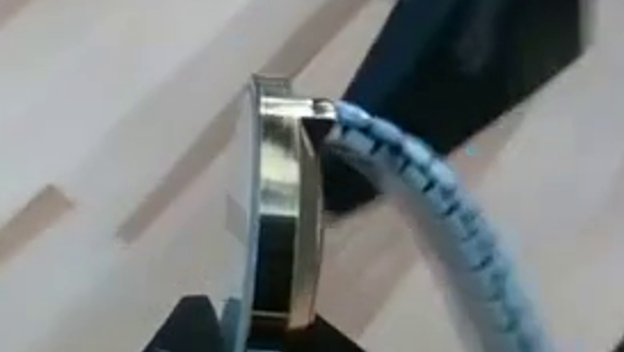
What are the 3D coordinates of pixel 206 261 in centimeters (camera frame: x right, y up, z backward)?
(-4.1, -3.3, -28.7)

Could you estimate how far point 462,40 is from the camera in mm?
130

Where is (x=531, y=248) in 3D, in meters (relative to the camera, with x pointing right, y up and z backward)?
(0.086, -0.029, -0.318)

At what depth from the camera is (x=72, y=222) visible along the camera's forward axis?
283 millimetres

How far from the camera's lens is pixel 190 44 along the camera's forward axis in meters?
0.337

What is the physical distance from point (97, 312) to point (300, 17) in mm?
170

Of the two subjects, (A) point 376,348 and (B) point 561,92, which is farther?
(B) point 561,92

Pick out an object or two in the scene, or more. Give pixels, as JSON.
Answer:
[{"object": "band", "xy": [472, 316]}]

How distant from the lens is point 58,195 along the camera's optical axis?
0.288m

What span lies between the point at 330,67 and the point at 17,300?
0.563 feet

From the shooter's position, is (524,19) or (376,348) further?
(376,348)

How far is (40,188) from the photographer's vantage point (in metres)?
0.288

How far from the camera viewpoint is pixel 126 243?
0.931 ft

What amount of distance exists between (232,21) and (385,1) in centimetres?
7.6

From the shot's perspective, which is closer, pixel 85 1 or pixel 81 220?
pixel 81 220

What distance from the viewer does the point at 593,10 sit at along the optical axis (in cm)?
39.3

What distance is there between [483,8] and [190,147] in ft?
0.647

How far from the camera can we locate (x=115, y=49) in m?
0.328
